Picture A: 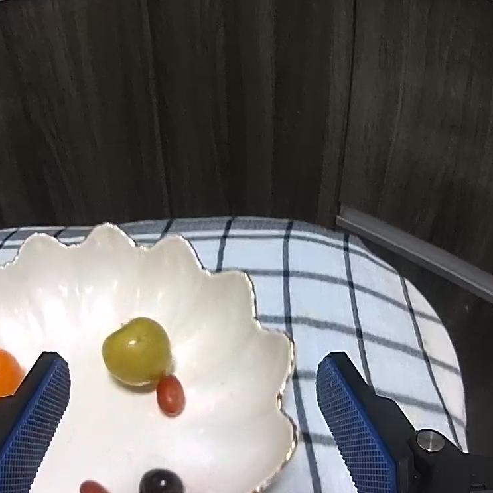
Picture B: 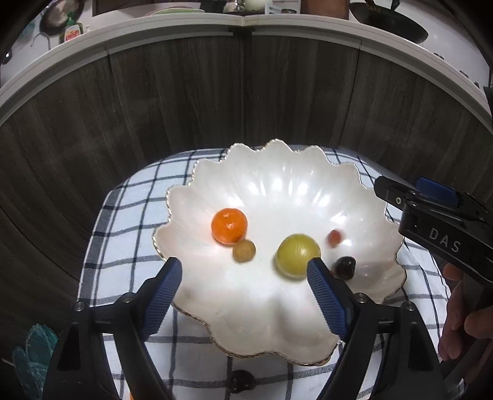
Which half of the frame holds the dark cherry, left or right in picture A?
left
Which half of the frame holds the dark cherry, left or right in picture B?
right
